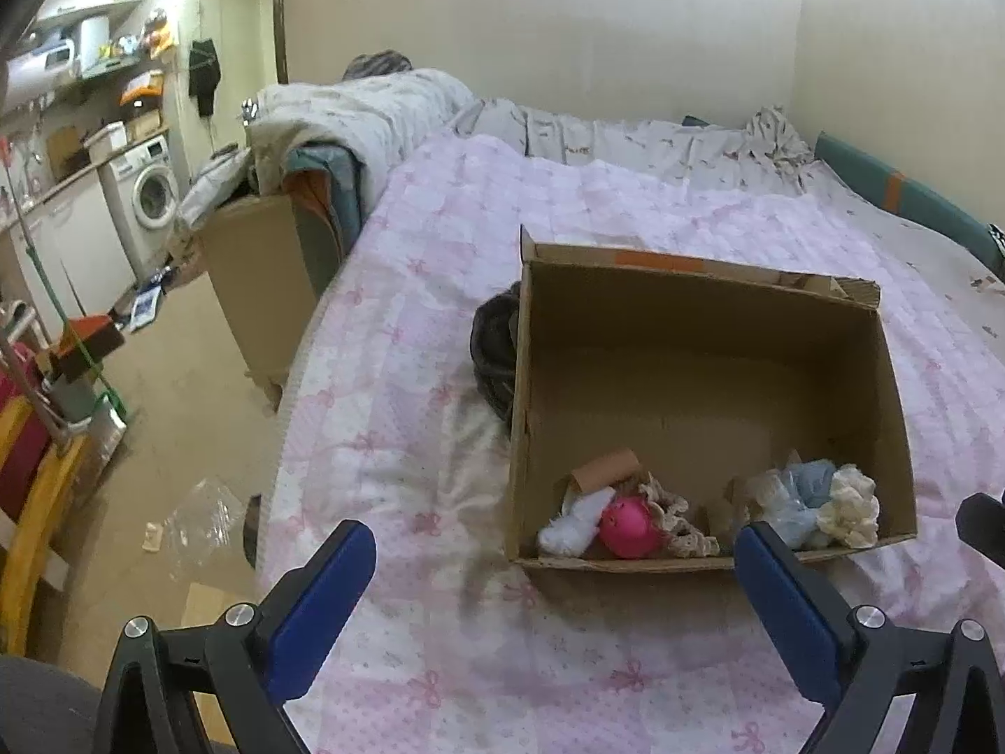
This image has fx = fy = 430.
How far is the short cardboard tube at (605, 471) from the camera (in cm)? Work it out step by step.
Actual size ≈ 5.5 cm
Edge pixels: (570, 485), (638, 459)
Apparent size = √((638 - 570)² + (485 - 459)²) = 73 px
Depth = focal length × actual size / apparent size = 430 × 5.5 / 73 = 32.4 cm
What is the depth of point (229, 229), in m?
0.622
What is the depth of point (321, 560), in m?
0.083
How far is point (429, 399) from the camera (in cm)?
38.2
